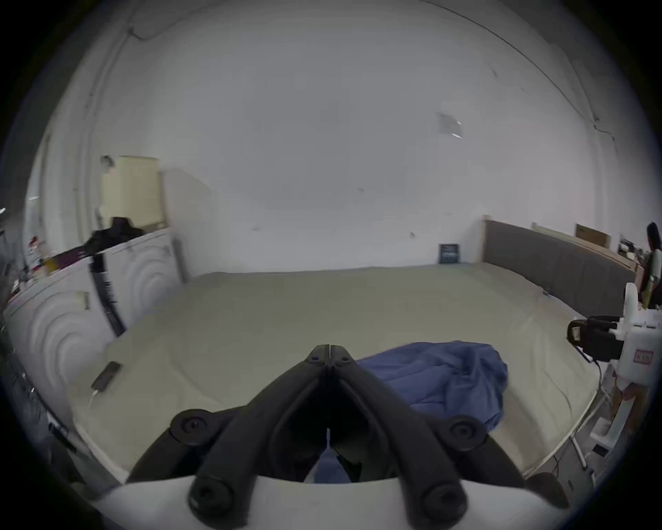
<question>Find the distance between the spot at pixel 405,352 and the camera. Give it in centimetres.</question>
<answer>44.7 centimetres</answer>
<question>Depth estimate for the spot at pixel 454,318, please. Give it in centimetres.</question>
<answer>59.5 centimetres</answer>
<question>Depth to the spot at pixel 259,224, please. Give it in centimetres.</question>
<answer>112.6 centimetres</answer>
